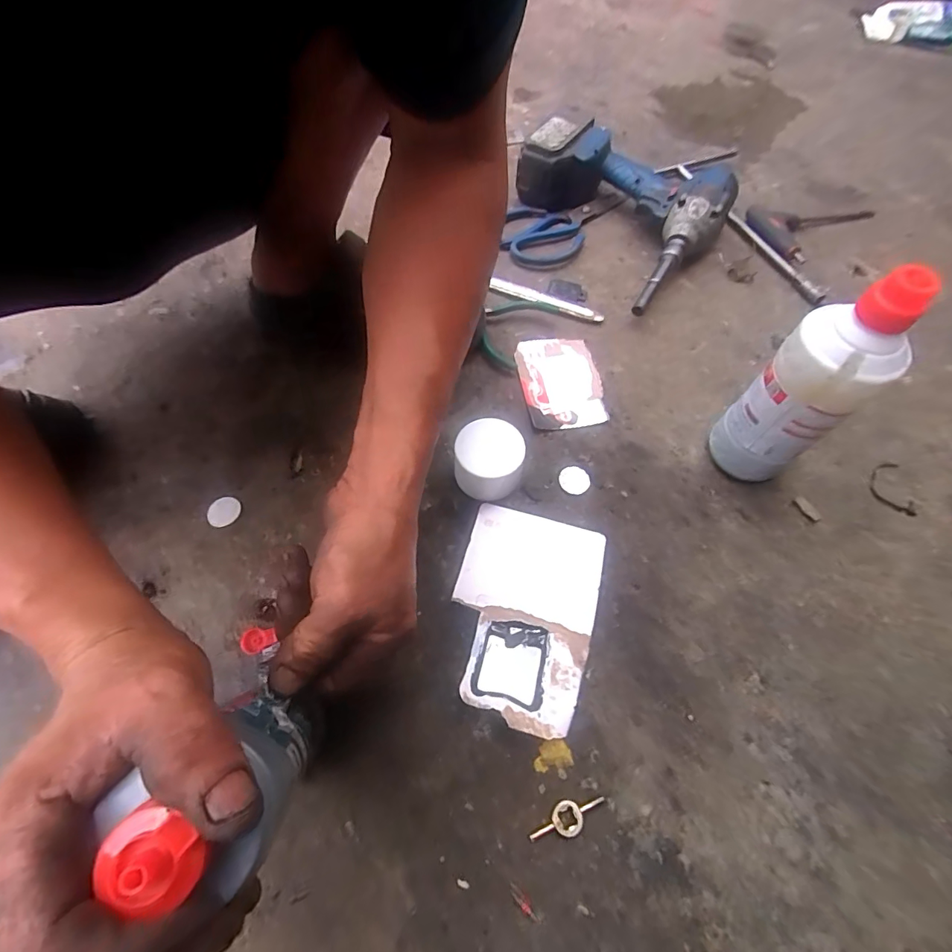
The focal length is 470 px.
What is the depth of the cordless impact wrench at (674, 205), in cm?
56.1
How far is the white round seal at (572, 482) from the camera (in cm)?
41.7
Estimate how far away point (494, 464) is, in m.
0.37
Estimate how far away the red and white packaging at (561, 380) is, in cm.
46.5
